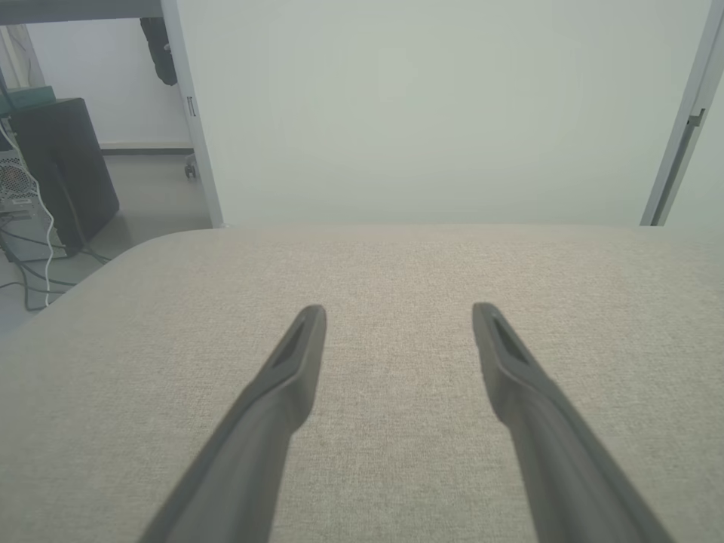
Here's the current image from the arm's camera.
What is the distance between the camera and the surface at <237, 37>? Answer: About 60.2 cm
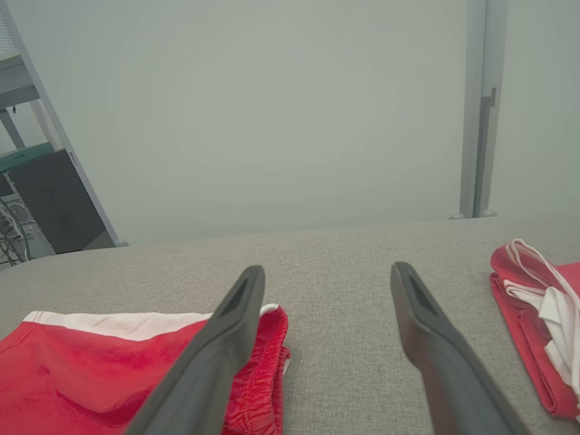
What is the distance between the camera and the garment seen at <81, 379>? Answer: About 26.6 cm
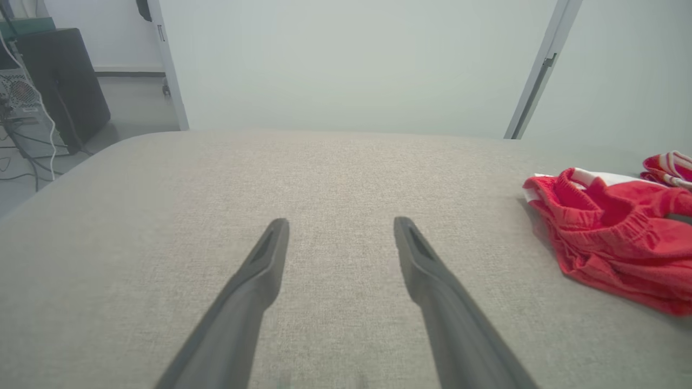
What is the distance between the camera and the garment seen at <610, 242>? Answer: About 20.0 cm
